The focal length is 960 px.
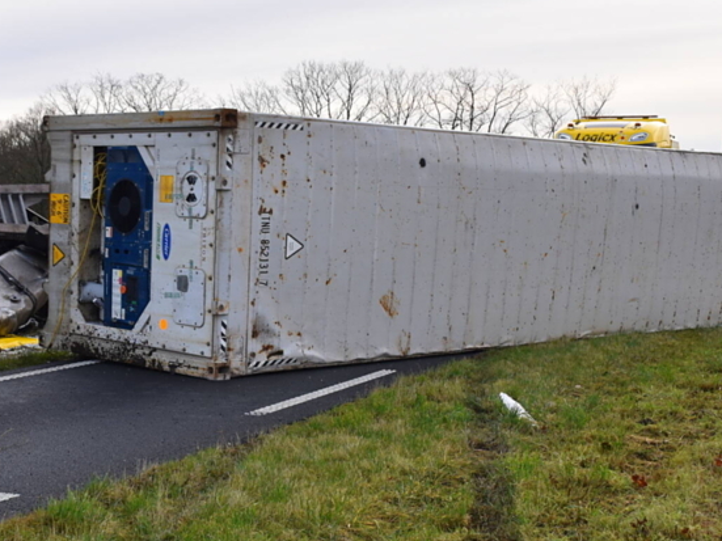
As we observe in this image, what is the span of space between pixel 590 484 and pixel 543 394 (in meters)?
2.83

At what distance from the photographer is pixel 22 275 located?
13032 mm

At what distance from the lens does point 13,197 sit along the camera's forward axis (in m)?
14.6

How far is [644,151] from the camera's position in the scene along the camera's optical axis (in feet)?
45.2

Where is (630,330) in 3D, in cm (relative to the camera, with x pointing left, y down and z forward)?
(-371, 85, 1377)

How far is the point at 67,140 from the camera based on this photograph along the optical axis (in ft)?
35.6

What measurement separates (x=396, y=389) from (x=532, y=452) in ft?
7.64

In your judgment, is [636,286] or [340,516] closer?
[340,516]

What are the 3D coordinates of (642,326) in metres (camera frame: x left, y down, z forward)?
(-3.92, 0.80, 13.96)

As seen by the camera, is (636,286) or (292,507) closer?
(292,507)

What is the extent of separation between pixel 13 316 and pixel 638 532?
376 inches

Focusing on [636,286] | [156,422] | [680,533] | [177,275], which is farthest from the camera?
[636,286]

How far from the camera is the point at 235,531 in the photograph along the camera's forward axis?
4902 mm

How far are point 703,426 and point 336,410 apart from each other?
2.89 meters

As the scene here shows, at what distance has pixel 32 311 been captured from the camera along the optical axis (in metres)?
12.9

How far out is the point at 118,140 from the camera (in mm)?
10496

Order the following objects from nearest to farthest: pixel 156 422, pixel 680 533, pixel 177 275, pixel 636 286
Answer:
pixel 680 533 < pixel 156 422 < pixel 177 275 < pixel 636 286

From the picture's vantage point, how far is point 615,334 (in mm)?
13482

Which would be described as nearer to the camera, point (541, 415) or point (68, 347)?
point (541, 415)

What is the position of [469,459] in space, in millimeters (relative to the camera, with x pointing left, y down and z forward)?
(-748, 1313, 6739)

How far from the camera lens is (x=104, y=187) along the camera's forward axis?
10.7 meters

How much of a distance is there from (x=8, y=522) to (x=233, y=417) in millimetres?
3305

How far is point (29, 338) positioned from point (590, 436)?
7.78 metres
